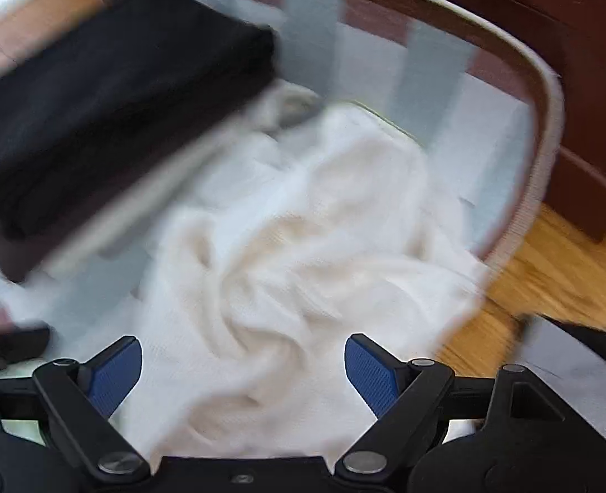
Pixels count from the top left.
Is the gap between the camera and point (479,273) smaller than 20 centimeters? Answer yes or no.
No.

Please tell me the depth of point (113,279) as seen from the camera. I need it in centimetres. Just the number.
41.4

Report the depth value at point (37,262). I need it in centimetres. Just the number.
36.5

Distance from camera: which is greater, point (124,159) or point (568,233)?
point (568,233)

